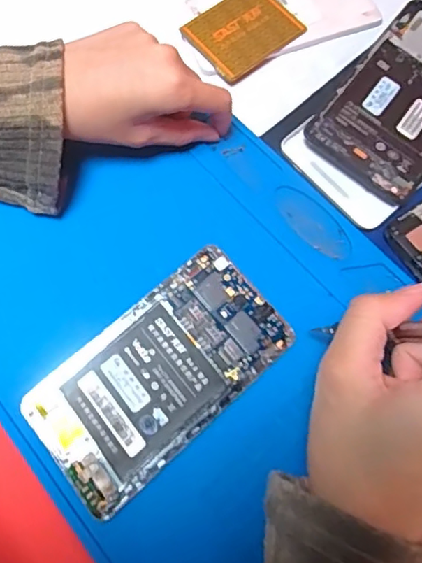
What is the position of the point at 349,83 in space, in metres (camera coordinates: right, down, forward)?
(0.091, -0.134, 0.362)

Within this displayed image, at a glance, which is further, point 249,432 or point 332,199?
point 332,199

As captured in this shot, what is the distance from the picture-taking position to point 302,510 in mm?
270

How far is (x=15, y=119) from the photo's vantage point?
272mm

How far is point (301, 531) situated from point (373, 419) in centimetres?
6.3

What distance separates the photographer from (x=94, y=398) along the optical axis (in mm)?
306

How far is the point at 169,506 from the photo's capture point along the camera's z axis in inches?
12.10

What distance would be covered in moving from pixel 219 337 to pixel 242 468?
65 millimetres

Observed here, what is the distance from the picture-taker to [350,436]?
0.250 metres

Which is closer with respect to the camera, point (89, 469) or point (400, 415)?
point (400, 415)

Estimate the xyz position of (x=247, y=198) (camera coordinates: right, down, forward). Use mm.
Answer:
(22, -55, 352)

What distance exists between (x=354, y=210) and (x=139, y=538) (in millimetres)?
218

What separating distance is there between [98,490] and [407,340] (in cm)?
16.5

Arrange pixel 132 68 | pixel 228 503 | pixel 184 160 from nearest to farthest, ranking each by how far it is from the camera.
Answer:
pixel 132 68, pixel 228 503, pixel 184 160

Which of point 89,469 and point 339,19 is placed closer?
point 89,469

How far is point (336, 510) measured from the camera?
0.259m

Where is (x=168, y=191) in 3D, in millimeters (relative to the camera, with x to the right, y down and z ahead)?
(-27, -59, 342)

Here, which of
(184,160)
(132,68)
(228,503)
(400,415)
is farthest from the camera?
(184,160)

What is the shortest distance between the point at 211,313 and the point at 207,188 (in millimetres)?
79

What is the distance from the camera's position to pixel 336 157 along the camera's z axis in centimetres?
35.4

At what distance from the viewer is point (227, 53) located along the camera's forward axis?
36.0cm

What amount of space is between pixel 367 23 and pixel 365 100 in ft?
0.243

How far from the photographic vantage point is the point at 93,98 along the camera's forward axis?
0.279 metres
